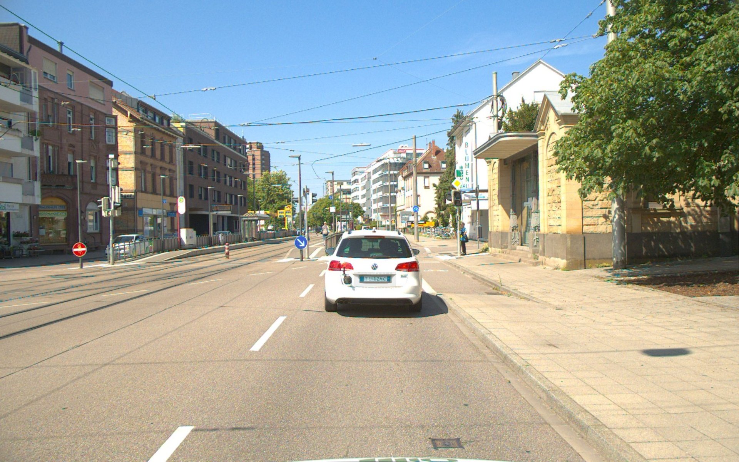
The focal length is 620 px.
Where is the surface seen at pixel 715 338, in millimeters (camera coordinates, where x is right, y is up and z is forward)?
(4175, -1297, 7625)

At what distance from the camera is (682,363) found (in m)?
6.38

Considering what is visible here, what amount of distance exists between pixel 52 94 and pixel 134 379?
1805 inches

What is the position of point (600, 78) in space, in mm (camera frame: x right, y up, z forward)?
(5196, 3277, 14367)

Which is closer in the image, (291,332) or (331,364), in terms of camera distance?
(331,364)

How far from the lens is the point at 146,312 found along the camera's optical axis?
11.9 meters

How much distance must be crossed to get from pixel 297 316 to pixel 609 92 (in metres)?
7.20

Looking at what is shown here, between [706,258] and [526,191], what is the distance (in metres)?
10.0

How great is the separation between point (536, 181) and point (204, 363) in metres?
16.9

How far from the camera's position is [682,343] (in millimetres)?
7371

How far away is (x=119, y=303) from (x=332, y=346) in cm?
798

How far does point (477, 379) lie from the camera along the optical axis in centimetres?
635

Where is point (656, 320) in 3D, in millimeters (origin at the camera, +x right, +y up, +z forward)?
(4080, -1297, 9035)

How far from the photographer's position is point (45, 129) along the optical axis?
4452cm

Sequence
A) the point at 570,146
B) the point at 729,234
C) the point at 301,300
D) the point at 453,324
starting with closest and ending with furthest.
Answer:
the point at 453,324
the point at 301,300
the point at 570,146
the point at 729,234

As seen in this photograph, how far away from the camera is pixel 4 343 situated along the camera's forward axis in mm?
8888

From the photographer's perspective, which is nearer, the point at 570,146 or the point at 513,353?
the point at 513,353

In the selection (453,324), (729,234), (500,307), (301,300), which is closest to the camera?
(453,324)

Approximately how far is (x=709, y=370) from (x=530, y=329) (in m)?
2.96

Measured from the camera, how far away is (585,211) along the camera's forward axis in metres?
18.7

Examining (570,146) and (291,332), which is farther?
(570,146)

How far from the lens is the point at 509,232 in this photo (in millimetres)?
26315

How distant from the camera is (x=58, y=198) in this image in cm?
4473
